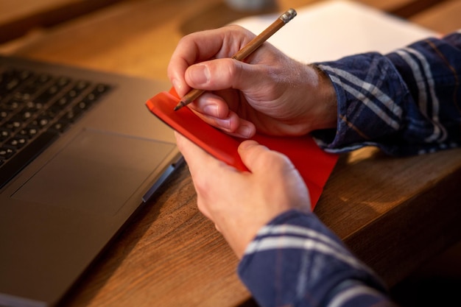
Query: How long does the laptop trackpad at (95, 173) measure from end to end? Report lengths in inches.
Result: My estimate is 6.1 inches.
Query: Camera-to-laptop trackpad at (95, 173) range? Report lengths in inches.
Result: I'd say 28.6 inches.
